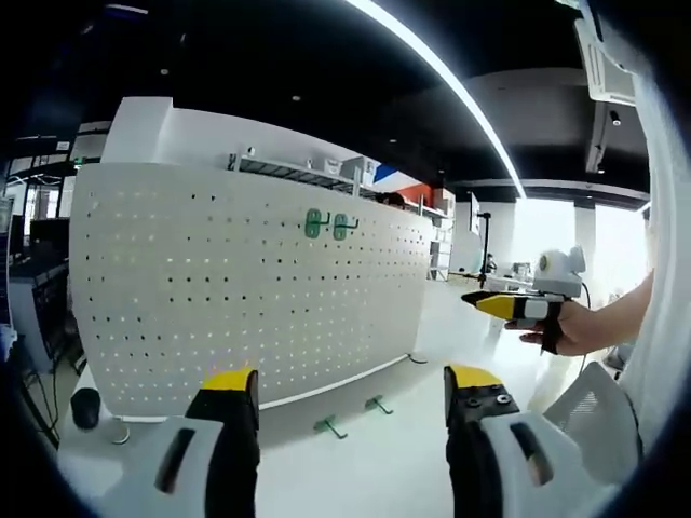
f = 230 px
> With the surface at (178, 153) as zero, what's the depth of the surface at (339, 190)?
~1.48 metres
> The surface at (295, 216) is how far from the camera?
~0.32 metres
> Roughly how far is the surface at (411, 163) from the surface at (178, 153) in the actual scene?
~3.74 metres
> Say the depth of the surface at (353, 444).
~0.26 metres
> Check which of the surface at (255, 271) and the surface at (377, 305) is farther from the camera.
the surface at (377, 305)
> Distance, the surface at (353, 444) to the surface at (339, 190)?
~3.36 metres
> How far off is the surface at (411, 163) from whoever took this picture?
~3.83 metres
